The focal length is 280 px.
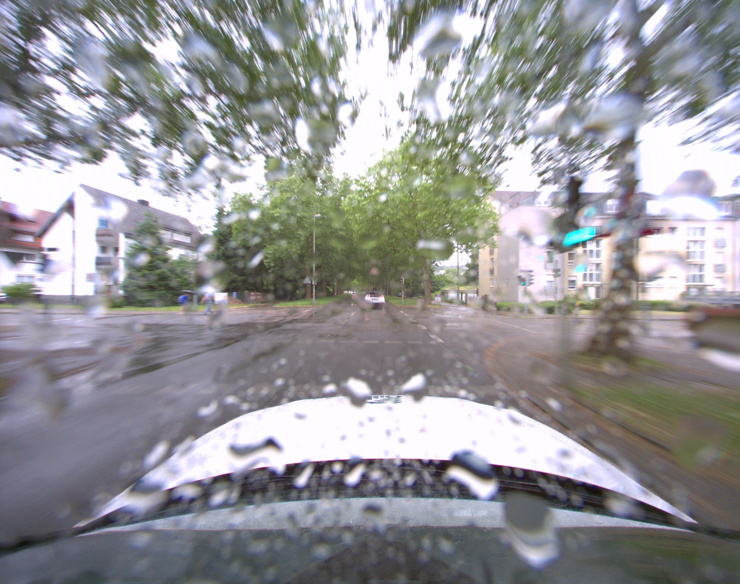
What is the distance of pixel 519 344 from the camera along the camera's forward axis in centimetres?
858

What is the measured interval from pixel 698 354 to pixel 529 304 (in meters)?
16.9

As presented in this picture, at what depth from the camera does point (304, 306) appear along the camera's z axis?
90.4 ft

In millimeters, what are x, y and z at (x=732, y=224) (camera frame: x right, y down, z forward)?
(39186, -7100, 30349)

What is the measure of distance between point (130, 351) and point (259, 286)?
122 feet

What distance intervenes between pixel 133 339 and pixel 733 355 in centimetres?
1710

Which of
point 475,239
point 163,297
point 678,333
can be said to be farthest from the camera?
point 163,297

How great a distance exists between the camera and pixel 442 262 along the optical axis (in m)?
33.6

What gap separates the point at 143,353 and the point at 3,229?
3.57 m

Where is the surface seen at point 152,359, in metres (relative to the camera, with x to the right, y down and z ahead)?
(-5.09, 1.56, 6.33)

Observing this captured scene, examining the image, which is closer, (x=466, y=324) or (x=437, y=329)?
(x=437, y=329)

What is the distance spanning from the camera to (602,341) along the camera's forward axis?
573 centimetres

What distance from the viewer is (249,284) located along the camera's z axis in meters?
41.0

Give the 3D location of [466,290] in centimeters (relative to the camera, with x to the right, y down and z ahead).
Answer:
(1922, -4, 5807)

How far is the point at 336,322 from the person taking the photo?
532 inches

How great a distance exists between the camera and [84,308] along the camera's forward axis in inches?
864

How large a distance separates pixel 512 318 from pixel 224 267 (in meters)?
33.5

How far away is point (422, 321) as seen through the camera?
1449cm

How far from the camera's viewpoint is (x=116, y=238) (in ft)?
91.3

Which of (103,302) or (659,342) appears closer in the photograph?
(659,342)

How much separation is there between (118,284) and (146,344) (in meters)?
23.9

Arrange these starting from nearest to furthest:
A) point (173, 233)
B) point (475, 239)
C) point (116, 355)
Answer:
point (116, 355) → point (475, 239) → point (173, 233)

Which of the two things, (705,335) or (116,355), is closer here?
(116,355)
